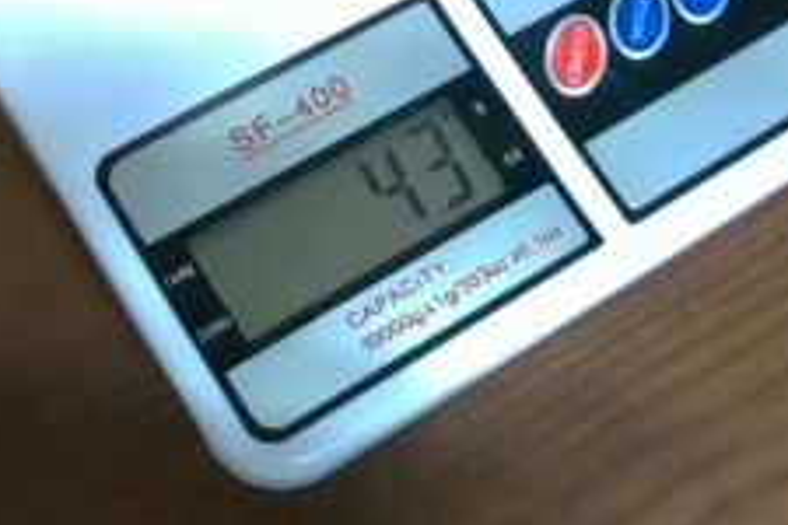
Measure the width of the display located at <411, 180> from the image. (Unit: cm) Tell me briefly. Approximately 1.9cm.
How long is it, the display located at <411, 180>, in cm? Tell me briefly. Roughly 5.1cm.
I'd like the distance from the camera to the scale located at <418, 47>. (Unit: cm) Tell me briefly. Close to 19.7cm.
